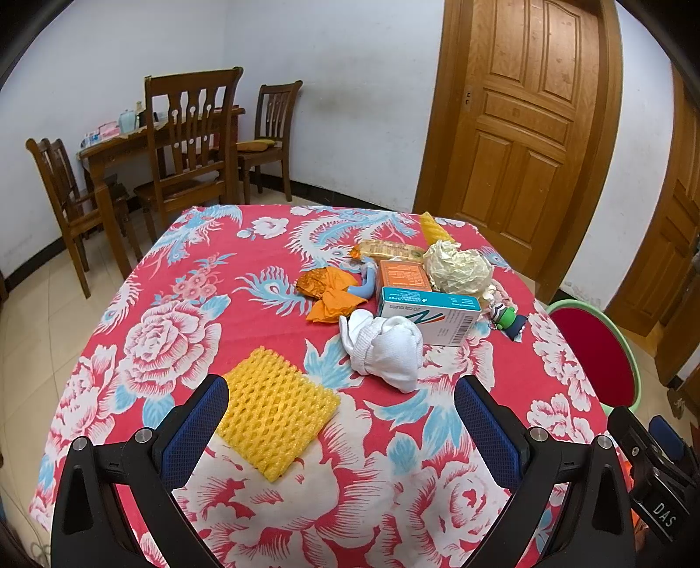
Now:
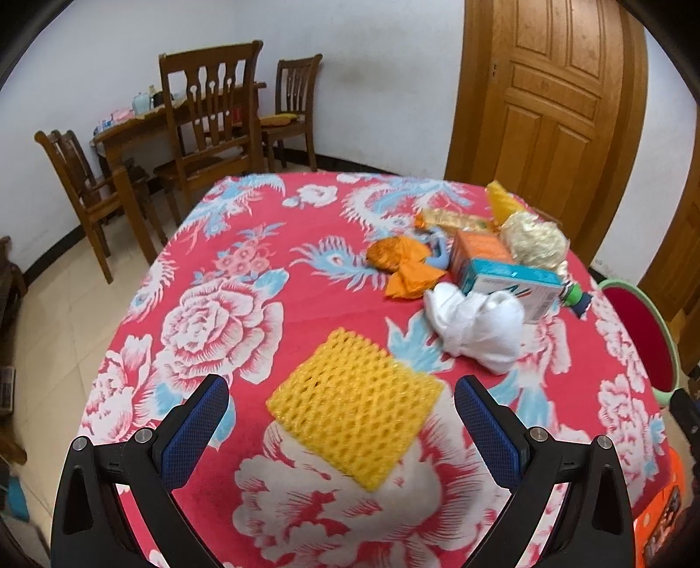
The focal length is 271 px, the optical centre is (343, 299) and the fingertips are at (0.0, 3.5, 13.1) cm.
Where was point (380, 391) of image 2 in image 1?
[285, 400]
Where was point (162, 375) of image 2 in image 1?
[122, 378]
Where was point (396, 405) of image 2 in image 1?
[295, 412]
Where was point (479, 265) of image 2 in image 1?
[387, 293]
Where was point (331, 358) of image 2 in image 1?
[248, 370]
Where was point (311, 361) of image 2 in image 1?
[232, 372]
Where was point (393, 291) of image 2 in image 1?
[313, 316]
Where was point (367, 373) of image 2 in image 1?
[276, 384]
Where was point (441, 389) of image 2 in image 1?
[338, 402]
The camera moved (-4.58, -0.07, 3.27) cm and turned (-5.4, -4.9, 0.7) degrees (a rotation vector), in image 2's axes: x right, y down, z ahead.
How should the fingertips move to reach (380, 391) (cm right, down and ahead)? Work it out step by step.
Same point in image 1: (285, 400)
Lens distortion: too large to triangulate
Estimated depth ≈ 15.4 cm
Right of the camera ≈ 2.2 cm
Down from the camera ≈ 5.5 cm
From the fingertips = (right, down, depth) − fingertips = (2.2, 5.5, 15.4) − (0.0, 3.5, 13.1) = (2.2, 2.0, 2.3) cm
If I closed now, would that point be between the fingertips? no
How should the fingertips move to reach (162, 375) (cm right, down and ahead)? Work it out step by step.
Same point in image 1: (122, 378)
Lens distortion: too large to triangulate
Estimated depth ≈ 16.4 cm
Right of the camera ≈ -13.7 cm
Down from the camera ≈ 5.8 cm
From the fingertips = (right, down, depth) − fingertips = (-13.7, 5.8, 16.4) − (0.0, 3.5, 13.1) = (-13.7, 2.3, 3.3) cm
If I closed now, would that point be between the fingertips? no
